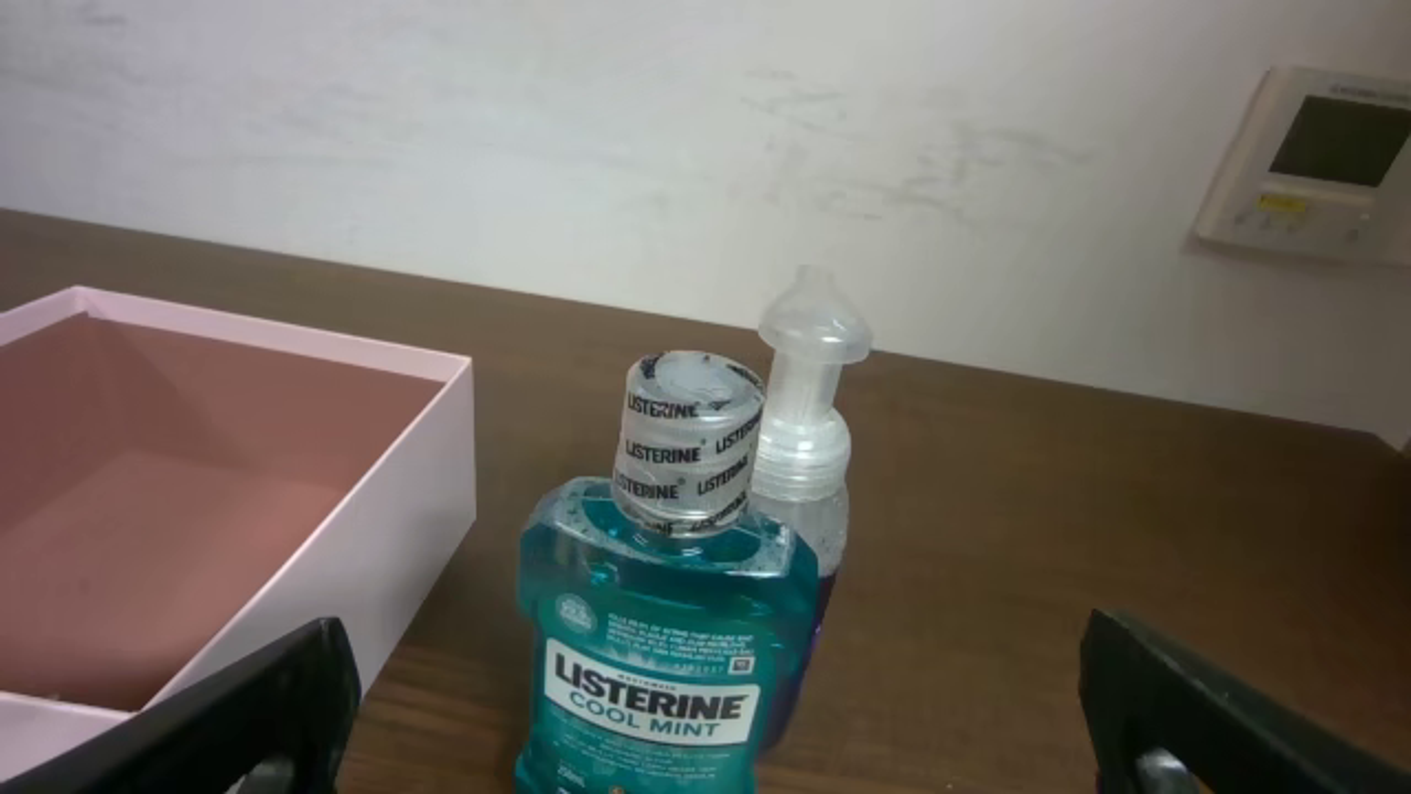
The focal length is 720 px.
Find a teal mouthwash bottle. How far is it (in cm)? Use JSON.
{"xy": [669, 581], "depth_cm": 16.1}
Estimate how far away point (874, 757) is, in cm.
27.9
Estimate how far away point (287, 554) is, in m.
0.328
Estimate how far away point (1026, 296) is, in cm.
59.2
